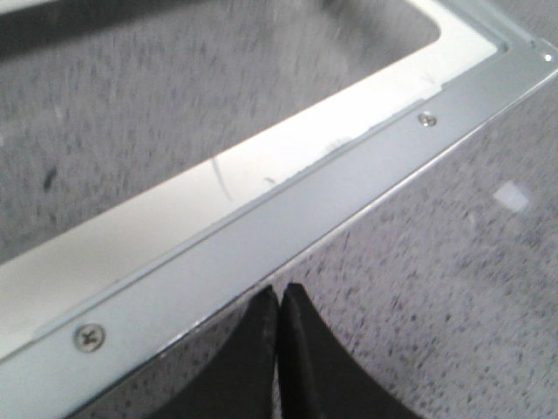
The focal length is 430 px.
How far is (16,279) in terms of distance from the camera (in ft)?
0.405

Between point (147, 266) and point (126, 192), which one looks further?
point (126, 192)

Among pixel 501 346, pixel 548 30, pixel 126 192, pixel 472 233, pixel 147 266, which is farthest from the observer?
pixel 548 30

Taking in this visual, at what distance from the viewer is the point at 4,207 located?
0.519 ft

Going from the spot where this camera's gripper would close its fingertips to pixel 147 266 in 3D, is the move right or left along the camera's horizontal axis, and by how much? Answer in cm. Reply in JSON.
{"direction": "left", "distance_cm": 3.8}

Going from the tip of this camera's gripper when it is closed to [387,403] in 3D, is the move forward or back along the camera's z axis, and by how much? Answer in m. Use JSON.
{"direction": "back", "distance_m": 0.053}

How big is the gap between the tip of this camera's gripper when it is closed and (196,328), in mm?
23

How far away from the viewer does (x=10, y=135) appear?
6.71 inches

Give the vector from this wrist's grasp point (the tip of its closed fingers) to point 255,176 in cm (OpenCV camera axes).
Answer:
(-0.8, -3.9, 3.9)

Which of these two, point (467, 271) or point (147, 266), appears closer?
point (147, 266)

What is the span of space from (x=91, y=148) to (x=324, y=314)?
0.384 feet

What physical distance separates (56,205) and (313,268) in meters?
0.105

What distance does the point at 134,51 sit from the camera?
20.2cm

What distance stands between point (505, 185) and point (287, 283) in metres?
0.139

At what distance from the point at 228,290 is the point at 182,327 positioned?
0.016 meters

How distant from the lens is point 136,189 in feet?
0.567

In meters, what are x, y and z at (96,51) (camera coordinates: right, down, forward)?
(-0.083, -0.064, 0.197)

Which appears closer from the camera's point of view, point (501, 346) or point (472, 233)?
point (501, 346)

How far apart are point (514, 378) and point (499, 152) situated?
12.0 cm

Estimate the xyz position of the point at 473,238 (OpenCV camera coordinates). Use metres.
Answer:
(0.096, 0.023, 0.215)

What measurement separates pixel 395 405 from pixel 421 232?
0.153m

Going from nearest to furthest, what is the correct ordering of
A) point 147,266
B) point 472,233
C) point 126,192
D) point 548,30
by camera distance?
1. point 147,266
2. point 126,192
3. point 472,233
4. point 548,30

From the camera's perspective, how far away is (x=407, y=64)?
20.8 centimetres

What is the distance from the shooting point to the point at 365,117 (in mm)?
182

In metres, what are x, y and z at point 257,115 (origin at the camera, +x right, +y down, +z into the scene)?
(-0.010, -0.037, 0.205)

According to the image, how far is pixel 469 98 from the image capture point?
0.639ft

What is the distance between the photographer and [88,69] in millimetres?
192
